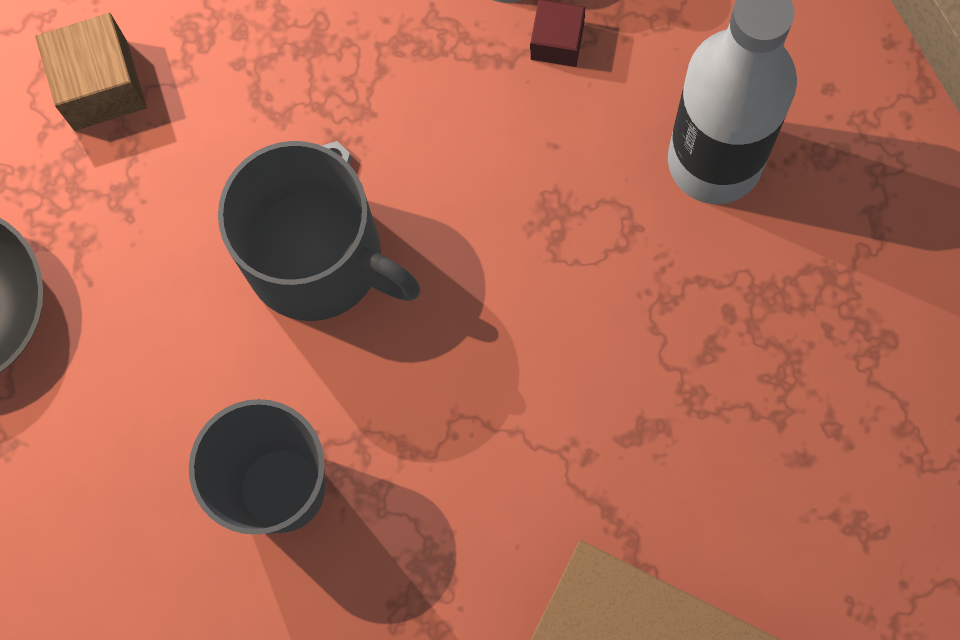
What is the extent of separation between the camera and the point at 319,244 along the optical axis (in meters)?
1.077

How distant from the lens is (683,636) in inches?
38.66

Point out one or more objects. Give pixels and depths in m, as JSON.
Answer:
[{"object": "cube", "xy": [90, 72], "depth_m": 1.060}, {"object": "block", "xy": [557, 33], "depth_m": 1.076}]

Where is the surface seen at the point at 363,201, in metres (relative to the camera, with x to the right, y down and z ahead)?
(-0.066, -0.067, 0.991)

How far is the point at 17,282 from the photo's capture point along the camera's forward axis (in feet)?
3.522

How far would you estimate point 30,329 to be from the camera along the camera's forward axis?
1041 mm

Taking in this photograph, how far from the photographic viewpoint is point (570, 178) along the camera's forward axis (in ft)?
3.564

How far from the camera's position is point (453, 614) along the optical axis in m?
1.028

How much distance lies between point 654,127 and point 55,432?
415mm

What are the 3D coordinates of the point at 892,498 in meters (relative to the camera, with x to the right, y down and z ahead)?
(0.245, 0.106, 1.036)

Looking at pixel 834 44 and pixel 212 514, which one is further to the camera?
pixel 834 44

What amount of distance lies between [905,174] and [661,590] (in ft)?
1.005

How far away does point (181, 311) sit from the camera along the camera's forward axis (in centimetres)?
107.4

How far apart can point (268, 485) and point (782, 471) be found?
0.308 m

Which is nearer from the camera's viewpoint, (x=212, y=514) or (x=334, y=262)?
(x=212, y=514)

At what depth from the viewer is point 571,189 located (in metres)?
1.085

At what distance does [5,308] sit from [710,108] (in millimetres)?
451
